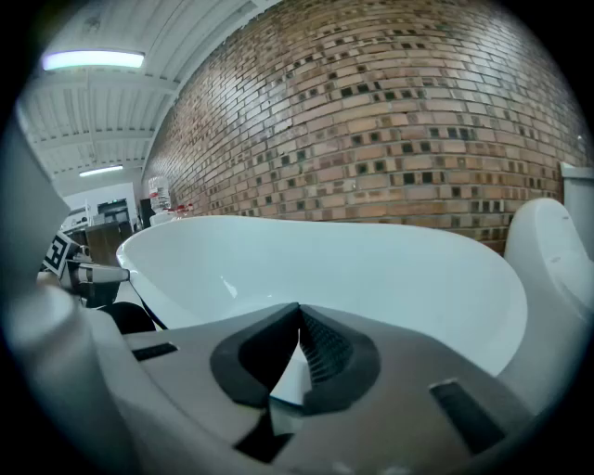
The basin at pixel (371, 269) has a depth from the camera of 50.8cm.
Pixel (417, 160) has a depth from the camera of 39.6cm.
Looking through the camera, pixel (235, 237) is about 80.9cm away.
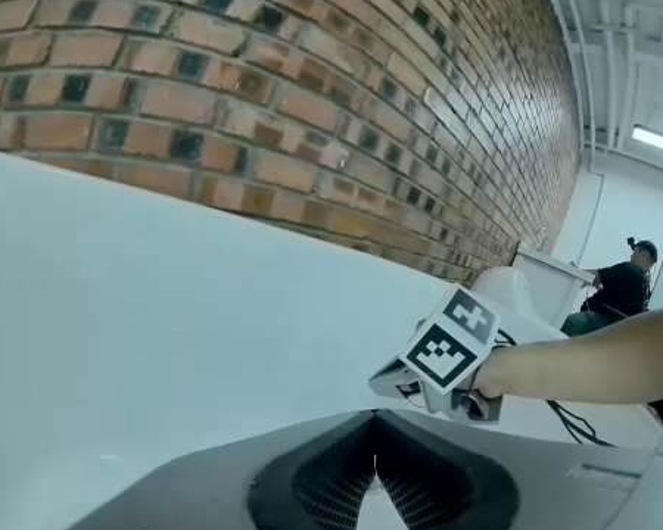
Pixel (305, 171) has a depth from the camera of 38.9cm.
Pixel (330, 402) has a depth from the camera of 47.0cm.
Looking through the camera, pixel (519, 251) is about 110.7cm away.
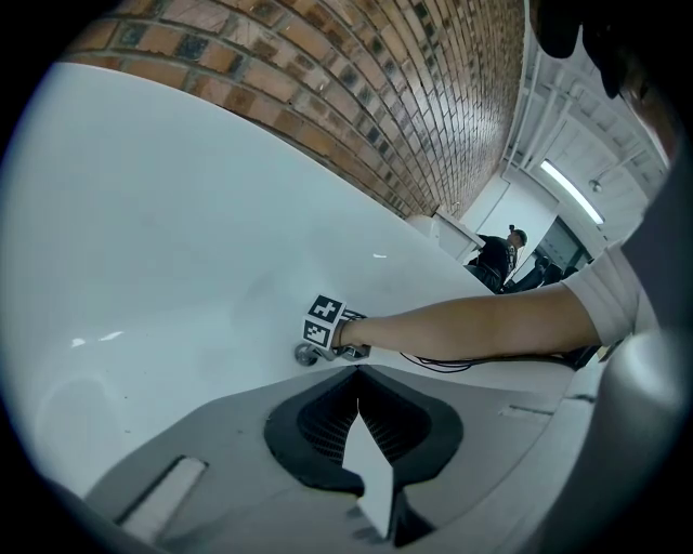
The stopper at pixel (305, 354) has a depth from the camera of 39.4cm.
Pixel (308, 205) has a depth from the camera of 37.3cm.
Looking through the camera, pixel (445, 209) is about 144.9cm away.
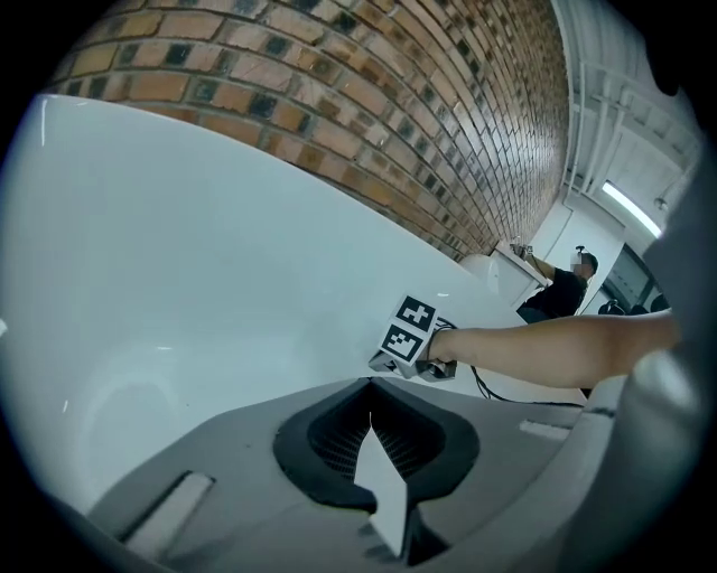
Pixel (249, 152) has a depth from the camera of 20.6cm.
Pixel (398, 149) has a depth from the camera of 35.3cm.
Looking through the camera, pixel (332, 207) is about 33.9cm away.
